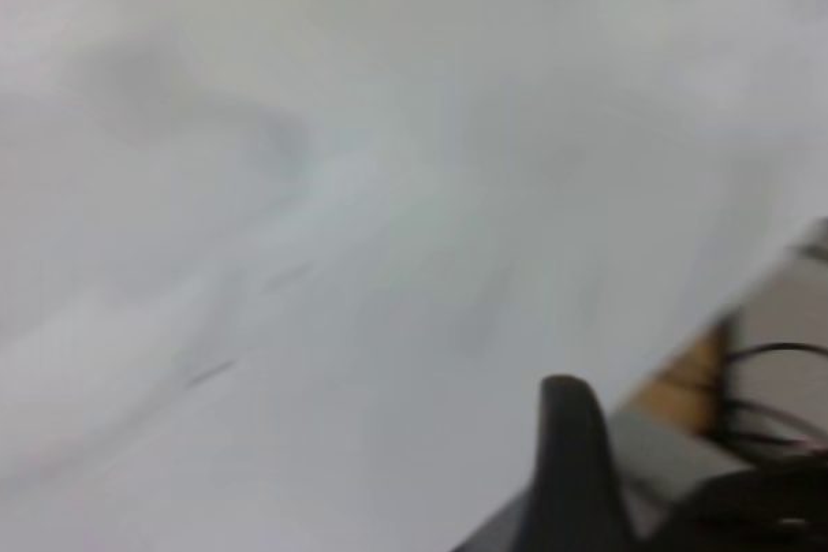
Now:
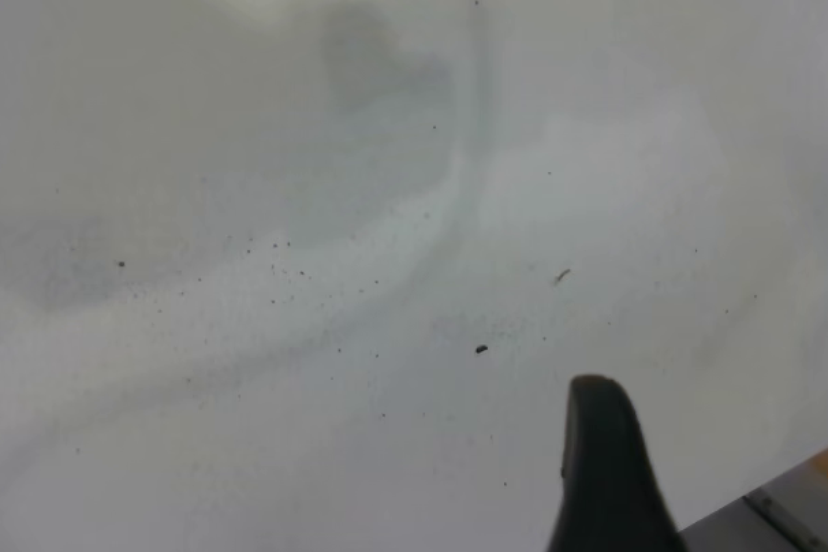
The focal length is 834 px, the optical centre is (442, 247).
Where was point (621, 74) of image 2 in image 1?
[294, 40]
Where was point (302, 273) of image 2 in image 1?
out of view
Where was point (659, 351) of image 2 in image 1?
[413, 341]
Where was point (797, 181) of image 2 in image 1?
[522, 138]
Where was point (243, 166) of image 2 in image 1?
out of view
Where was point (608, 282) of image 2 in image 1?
[337, 276]
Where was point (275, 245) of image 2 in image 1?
out of view
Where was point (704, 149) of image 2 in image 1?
[414, 116]
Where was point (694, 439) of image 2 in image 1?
[472, 423]
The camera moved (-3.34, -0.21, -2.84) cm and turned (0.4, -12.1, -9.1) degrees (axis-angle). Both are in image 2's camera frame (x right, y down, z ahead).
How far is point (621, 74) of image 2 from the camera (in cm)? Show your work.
Match in image 1: (294, 40)
Lens distortion: small
Without the rotation = (294, 40) rotated by (-0.4, 12.1, 9.1) degrees = (505, 42)
Shift in x = 505 - 621 = -116 px
Pixels from centre = 505 - 442 = 63 px
Depth = (focal length · move right - pixels from centre · move ahead) / shift = (834 · (-3.34) - 63 · (-2.84)) / (-116) = (-2785.56 - (-178.92)) / (-116) = -2606.64 / (-116) = 22.5 cm
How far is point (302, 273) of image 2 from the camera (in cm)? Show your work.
Match in image 1: out of view, so can't triangulate
Estimated depth ≈ 21.2 cm
